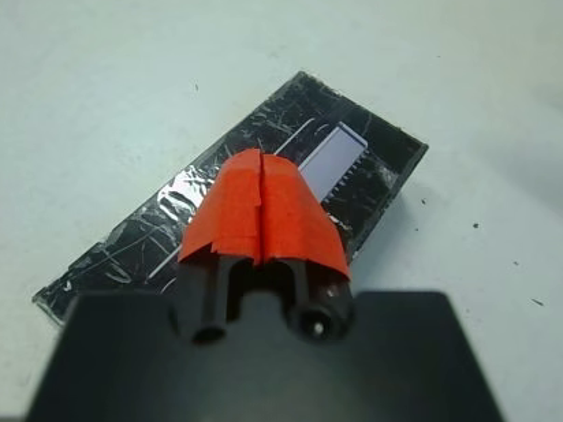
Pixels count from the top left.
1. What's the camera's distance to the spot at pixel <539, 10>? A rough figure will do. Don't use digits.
two hundred thirty-one millimetres
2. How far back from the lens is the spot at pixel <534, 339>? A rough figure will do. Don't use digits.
one hundred thirty millimetres
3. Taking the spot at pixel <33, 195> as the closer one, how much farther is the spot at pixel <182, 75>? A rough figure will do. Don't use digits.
thirty-five millimetres
